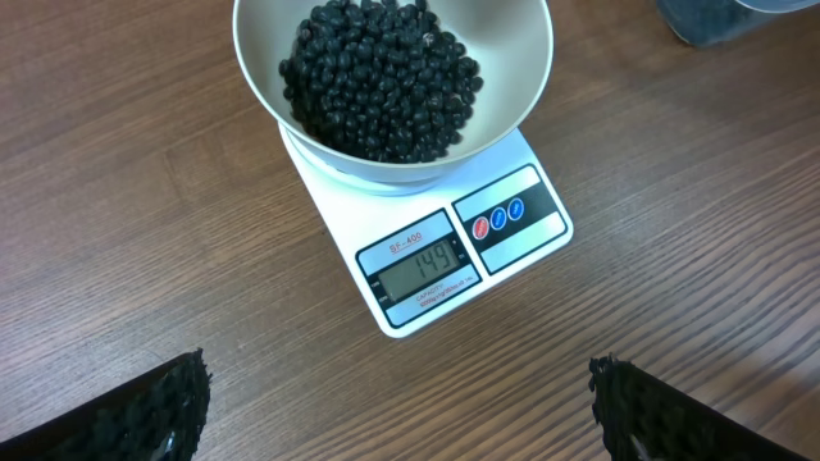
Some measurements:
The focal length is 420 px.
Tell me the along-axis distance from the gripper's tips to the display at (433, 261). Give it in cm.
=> 16.6 centimeters
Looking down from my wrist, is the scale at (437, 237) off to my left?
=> no
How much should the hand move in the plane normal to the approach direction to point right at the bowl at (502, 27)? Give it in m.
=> right 0.058 meters, then up 0.073 meters
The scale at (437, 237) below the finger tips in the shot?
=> no
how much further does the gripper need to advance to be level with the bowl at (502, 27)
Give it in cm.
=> 22.2 centimeters
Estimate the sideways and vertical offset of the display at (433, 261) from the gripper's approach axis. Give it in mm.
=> right 15 millimeters, then down 66 millimeters
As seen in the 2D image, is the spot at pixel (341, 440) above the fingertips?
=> no
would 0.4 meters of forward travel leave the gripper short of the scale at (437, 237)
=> no
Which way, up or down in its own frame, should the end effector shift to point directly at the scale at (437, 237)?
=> down
